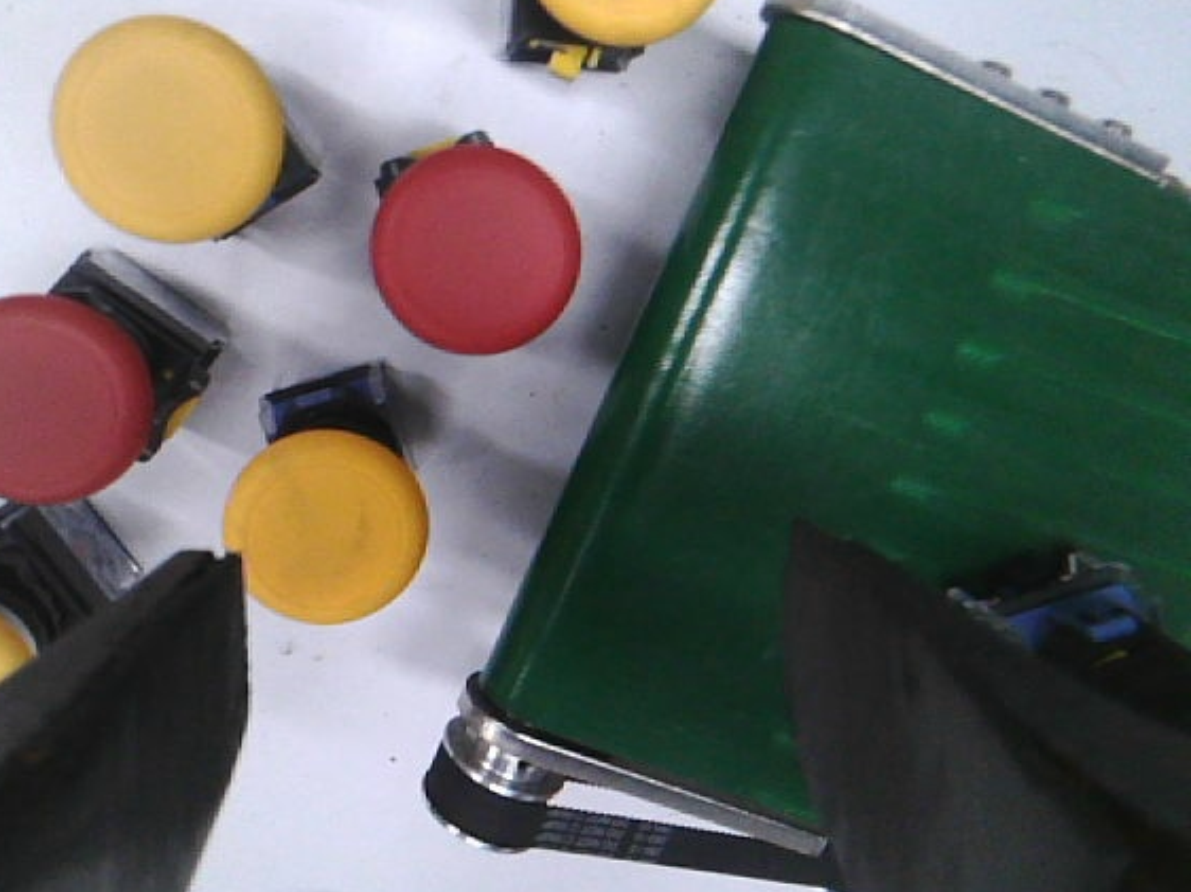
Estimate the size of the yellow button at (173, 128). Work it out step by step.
Physical size ≈ 3.7 cm
Edge pixels: (54, 128), (282, 128)
Size in pixels = 282 - 54 = 228 px
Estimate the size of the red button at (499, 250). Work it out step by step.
Physical size ≈ 3.7 cm
Edge pixels: (371, 250), (579, 250)
Size in pixels = 579 - 371 = 208 px
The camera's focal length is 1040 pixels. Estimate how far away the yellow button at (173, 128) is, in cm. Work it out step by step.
Depth = focal length × physical size / size in pixels = 1040 × 3.7 / 228 = 16.9 cm
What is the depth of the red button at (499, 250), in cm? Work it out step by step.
Depth = focal length × physical size / size in pixels = 1040 × 3.7 / 208 = 18.5 cm
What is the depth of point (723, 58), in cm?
25.7
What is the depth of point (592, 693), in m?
0.211
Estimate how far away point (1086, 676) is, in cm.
19.8
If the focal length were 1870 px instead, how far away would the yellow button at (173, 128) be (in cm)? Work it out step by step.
Depth = focal length × physical size / size in pixels = 1870 × 3.7 / 228 = 30.3 cm
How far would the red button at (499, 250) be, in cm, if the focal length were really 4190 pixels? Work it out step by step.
Depth = focal length × physical size / size in pixels = 4190 × 3.7 / 208 = 74.5 cm
